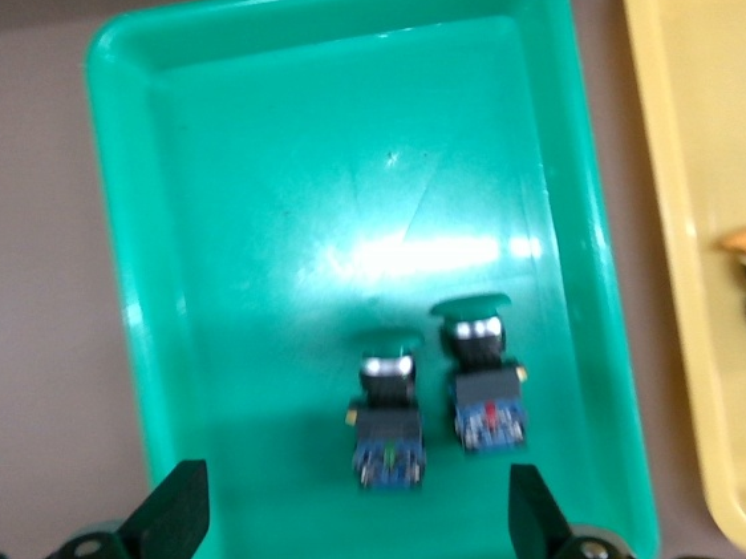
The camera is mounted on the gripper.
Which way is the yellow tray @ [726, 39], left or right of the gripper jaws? right
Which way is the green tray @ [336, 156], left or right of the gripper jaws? left
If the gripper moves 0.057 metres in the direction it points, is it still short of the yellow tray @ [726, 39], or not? yes
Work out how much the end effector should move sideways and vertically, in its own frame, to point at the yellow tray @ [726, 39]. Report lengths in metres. 0.197 metres right; 0.185 metres up
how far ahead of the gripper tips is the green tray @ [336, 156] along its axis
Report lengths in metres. 0.138 metres
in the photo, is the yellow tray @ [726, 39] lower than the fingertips no
